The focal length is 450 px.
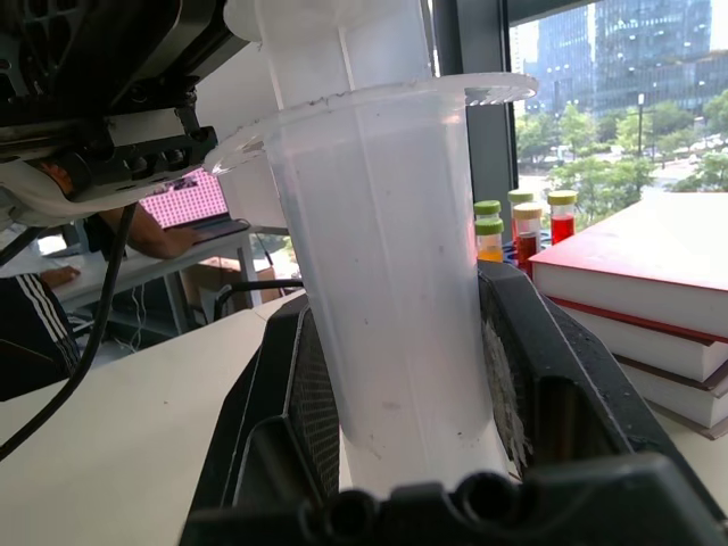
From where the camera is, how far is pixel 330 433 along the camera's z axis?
0.079 meters

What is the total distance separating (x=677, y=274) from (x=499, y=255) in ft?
0.839

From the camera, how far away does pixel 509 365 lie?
6.9cm

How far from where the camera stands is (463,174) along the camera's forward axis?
76 mm

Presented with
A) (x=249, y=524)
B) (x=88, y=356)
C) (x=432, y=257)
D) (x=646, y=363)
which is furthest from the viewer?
(x=646, y=363)

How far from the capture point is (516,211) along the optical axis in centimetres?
54.8

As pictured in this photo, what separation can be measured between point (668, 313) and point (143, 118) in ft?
1.033

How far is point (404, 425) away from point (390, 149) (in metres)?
0.049

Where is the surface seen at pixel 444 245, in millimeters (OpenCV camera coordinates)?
(14, -4, 74)

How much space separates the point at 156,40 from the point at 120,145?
3.5 centimetres

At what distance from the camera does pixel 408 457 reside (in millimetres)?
85

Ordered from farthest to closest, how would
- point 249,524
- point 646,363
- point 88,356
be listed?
point 646,363 → point 88,356 → point 249,524

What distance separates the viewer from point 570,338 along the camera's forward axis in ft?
0.219

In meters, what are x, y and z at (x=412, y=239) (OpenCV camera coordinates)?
(0.009, -0.005, 0.072)

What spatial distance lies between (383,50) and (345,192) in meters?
0.024

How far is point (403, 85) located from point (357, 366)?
0.154ft

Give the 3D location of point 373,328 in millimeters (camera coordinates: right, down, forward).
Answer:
(3, 10, 77)

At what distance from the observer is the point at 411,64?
0.237 ft

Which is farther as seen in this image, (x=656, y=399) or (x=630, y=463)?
(x=656, y=399)

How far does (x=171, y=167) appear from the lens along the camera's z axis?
0.122m

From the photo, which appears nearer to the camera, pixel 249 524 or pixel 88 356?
pixel 249 524

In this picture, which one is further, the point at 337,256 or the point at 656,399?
the point at 656,399

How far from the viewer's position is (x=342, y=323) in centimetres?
7.8
